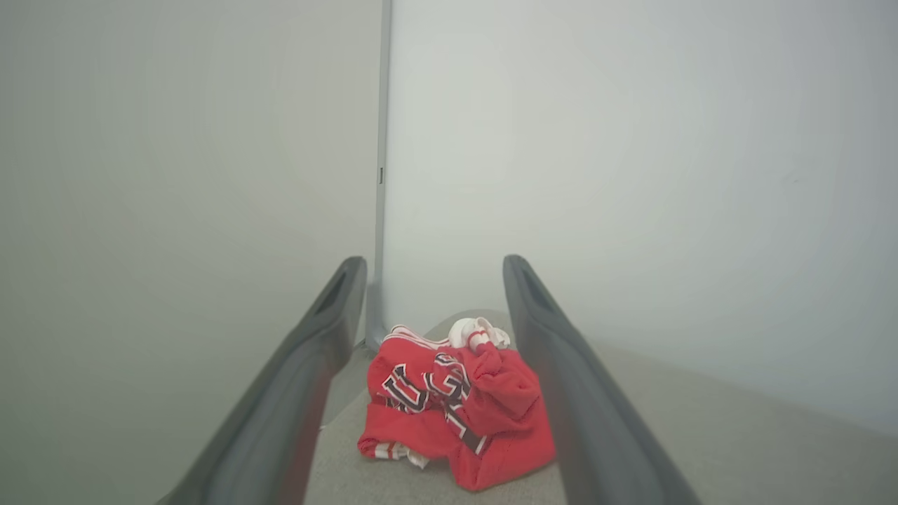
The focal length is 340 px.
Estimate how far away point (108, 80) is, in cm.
35.4
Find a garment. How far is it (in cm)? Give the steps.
Position in the image: (457, 409)
Edge pixels: (453, 472), (473, 324)
Apparent span = √((473 − 453)² + (472 − 324)²) = 149 px
True span ≈ 12.8 cm
Depth = focal length × true span ÷ apparent span = 340 × 12.8 ÷ 149 = 29.2 cm
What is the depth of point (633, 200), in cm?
56.1
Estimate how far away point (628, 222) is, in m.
0.574
